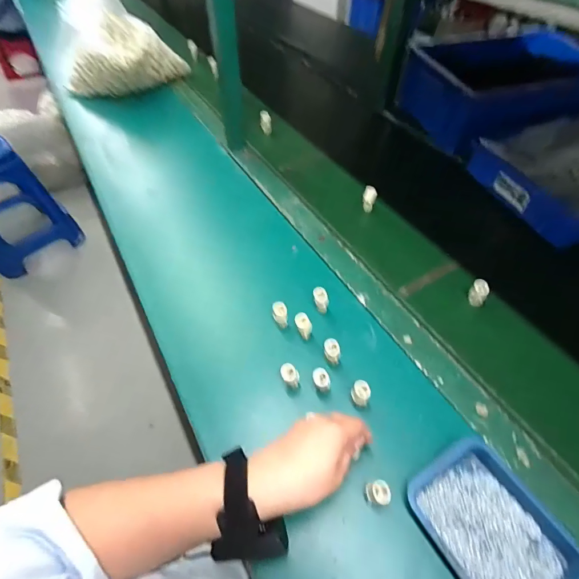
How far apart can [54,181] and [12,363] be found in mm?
983

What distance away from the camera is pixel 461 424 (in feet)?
1.452

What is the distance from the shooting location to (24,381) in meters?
1.702

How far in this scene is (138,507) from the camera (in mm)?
319

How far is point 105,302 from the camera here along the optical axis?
6.192 feet

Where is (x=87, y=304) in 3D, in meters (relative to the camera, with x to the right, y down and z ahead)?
(-1.054, 0.079, 1.824)

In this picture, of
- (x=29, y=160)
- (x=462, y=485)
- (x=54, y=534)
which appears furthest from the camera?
(x=29, y=160)

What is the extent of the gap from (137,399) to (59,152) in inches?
58.79

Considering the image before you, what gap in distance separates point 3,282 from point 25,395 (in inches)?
23.50

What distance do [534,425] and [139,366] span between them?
1.060 m

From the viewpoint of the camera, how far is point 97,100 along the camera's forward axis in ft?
3.450

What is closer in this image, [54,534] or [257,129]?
[54,534]

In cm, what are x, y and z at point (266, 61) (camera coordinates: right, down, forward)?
(-10.2, -100.9, 154.8)

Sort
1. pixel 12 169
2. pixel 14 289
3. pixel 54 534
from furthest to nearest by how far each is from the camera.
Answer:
pixel 14 289 > pixel 12 169 > pixel 54 534

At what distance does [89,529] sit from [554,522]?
1.486ft

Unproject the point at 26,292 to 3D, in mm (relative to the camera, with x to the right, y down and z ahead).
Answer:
(-1187, 14, 1581)

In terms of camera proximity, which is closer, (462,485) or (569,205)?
(462,485)

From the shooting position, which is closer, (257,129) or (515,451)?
(515,451)

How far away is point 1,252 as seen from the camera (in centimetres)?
150.0

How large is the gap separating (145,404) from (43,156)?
1.503m

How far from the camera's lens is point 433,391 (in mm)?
472

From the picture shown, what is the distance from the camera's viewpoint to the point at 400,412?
0.458 metres

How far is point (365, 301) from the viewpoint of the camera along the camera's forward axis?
56.1 cm
